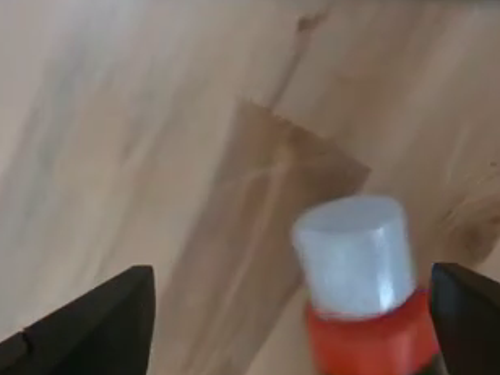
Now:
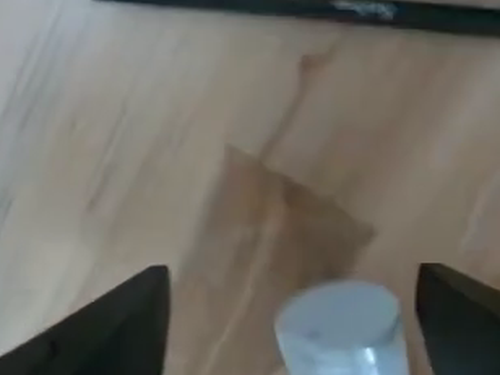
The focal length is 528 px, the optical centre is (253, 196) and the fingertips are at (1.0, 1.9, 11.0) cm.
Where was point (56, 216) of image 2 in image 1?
[92, 169]
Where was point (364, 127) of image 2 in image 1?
[355, 77]
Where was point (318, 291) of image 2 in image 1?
[328, 205]
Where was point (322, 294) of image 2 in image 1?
[332, 205]
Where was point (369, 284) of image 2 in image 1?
[372, 196]
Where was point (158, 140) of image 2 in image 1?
[180, 96]
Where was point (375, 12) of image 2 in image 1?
out of view
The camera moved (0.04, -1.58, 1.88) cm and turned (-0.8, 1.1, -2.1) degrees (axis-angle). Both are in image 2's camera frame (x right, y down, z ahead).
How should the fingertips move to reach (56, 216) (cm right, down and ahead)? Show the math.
In image 1: (92, 169)
Lens distortion: small
Without the rotation = (92, 169) rotated by (0.8, -1.1, 2.1) degrees = (82, 155)
Shift in y = 155 - 216 = -61 px
Pixels from centre = 155 - 196 = -41 px
Depth = (focal length * move down - pixels from centre * move ahead) / shift = (528 * (-1.58) - (-41) * 1.88) / (-61) = (-834.24 - (-77.08)) / (-61) = -757.16 / (-61) = 12.4 cm
Right of the camera = (x - centre x) * depth / focal length = (56 - 253) * 12.4 / 528 = -4.6 cm
Down from the camera = (y - centre y) * depth / focal length = (216 - 196) * 12.4 / 528 = 0.5 cm
Offset = (right, down, depth) - fingertips = (-4.6, 0.5, 12.4) - (1.0, 1.9, 11.0) = (-5.6, -1.4, 1.4) cm
Is that point where the fingertips would close? no
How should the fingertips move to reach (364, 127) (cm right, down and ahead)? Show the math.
In image 1: (355, 77)
Lens distortion: small
Without the rotation = (355, 77) rotated by (0.8, -1.1, 2.1) degrees = (349, 73)
Shift in y = 73 - 127 = -54 px
Pixels from centre = 73 - 196 = -123 px
Depth = (focal length * move down - pixels from centre * move ahead) / shift = (528 * (-1.58) - (-123) * 1.88) / (-54) = (-834.24 - (-231.24)) / (-54) = -603 / (-54) = 11.2 cm
Right of the camera = (x - centre x) * depth / focal length = (364 - 253) * 11.2 / 528 = 2.4 cm
Down from the camera = (y - centre y) * depth / focal length = (127 - 196) * 11.2 / 528 = -1.5 cm
Offset = (right, down, depth) - fingertips = (2.4, -1.5, 11.2) - (1.0, 1.9, 11.0) = (1.4, -3.4, 0.2) cm
Is that point where the fingertips would close? no
